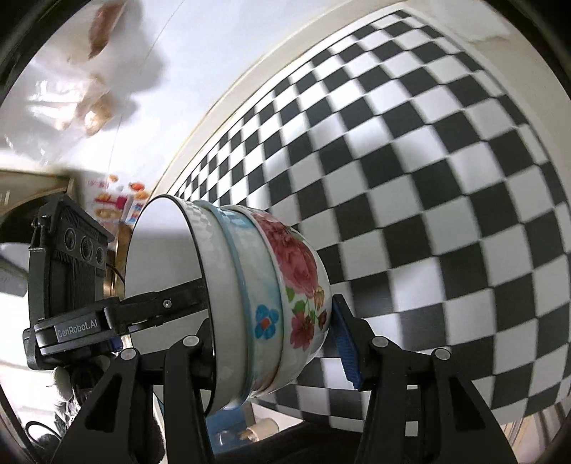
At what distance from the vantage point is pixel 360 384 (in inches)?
2.53

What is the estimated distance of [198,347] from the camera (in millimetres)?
72

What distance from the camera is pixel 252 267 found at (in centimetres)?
7.9

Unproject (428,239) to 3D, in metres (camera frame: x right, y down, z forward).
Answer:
(0.113, -0.002, 0.146)

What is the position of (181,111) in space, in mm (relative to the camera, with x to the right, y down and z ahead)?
(-201, -257, 342)

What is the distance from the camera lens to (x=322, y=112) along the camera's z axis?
0.226 metres

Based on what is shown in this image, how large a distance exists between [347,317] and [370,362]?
0.096 feet

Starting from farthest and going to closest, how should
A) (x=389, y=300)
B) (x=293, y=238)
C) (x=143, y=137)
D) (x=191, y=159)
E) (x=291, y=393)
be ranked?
(x=191, y=159)
(x=143, y=137)
(x=291, y=393)
(x=389, y=300)
(x=293, y=238)

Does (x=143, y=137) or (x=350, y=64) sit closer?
(x=350, y=64)

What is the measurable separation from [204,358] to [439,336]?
16.5 cm

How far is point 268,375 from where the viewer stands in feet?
0.263

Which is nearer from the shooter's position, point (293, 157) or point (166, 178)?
point (293, 157)

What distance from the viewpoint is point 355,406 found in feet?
0.538

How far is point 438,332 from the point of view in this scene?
13.0cm

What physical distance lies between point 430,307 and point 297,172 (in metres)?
0.197

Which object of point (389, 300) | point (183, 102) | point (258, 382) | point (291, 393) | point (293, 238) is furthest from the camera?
point (183, 102)

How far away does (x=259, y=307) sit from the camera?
7.6 cm

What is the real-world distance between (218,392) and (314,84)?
1.062 feet

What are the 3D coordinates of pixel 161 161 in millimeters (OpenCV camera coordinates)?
(-315, -207, 477)

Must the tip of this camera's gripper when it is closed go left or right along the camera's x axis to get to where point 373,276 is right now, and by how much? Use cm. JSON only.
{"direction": "right", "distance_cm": 7.6}

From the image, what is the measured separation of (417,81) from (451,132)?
0.071 m

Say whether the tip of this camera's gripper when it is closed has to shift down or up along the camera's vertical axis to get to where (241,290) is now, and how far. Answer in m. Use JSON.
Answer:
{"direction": "up", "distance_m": 0.020}

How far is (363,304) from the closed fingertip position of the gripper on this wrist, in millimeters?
86

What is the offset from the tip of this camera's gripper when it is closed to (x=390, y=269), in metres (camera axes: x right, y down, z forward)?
(0.087, -0.014, 0.036)

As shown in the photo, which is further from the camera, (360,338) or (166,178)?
(166,178)

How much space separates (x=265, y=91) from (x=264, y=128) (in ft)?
0.294

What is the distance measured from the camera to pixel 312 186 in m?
0.230
